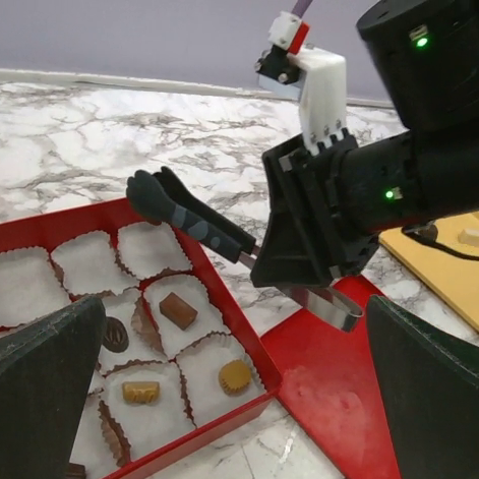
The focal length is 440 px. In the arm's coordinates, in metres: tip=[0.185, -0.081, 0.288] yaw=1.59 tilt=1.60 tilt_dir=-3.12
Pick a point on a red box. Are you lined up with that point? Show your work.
Red box: pixel (43, 231)
Spot straight below the gripper: below the image
Gap right in the image ~ -0.141 m
Gap up in the image ~ 0.221 m
Image right, in the arm's axes = (cos(yaw), sin(yaw)) = (cos(1.59), sin(1.59)) = (-0.019, 1.000)
Image up, in the arm's axes = (-sin(yaw), cos(yaw)) = (-1.000, -0.019)
Move = gap right * image right + gap up * image up = -0.141 * (-0.019, 1.000) + 0.221 * (-1.000, -0.019) = (-0.218, -0.145) m
Goal = tip + move = (0.185, -0.081) + (-0.218, -0.145) = (-0.033, -0.226) m
Distance to move = sqrt((-0.218)**2 + (-0.145)**2) = 0.262 m
Lined up (within 0.02 m)? 0.262 >= 0.02, so no
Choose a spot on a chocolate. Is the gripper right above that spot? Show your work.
Chocolate: pixel (174, 307)
Spot straight below the gripper: below the image
Gap right in the image ~ -0.002 m
Gap up in the image ~ 0.166 m
Image right, in the arm's axes = (cos(yaw), sin(yaw)) = (cos(1.59), sin(1.59)) = (-0.019, 1.000)
Image up, in the arm's axes = (-sin(yaw), cos(yaw)) = (-1.000, -0.019)
Move = gap right * image right + gap up * image up = -0.002 * (-0.019, 1.000) + 0.166 * (-1.000, -0.019) = (-0.166, -0.005) m
Goal = tip + move = (0.185, -0.081) + (-0.166, -0.005) = (0.019, -0.086) m
Distance to move = sqrt((-0.166)**2 + (-0.005)**2) = 0.166 m
Lined up (within 0.02 m)? 0.166 >= 0.02, so no
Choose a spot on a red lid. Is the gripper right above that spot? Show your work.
Red lid: pixel (331, 399)
Spot straight below the gripper: below the image
Gap right in the image ~ 0.167 m
Gap up in the image ~ 0.097 m
Image right, in the arm's axes = (cos(yaw), sin(yaw)) = (cos(1.59), sin(1.59)) = (-0.019, 1.000)
Image up, in the arm's axes = (-sin(yaw), cos(yaw)) = (-1.000, -0.019)
Move = gap right * image right + gap up * image up = 0.167 * (-0.019, 1.000) + 0.097 * (-1.000, -0.019) = (-0.100, 0.165) m
Goal = tip + move = (0.185, -0.081) + (-0.100, 0.165) = (0.085, 0.084) m
Distance to move = sqrt((-0.100)**2 + 0.165**2) = 0.193 m
Lined up (within 0.02 m)? 0.193 >= 0.02, so no
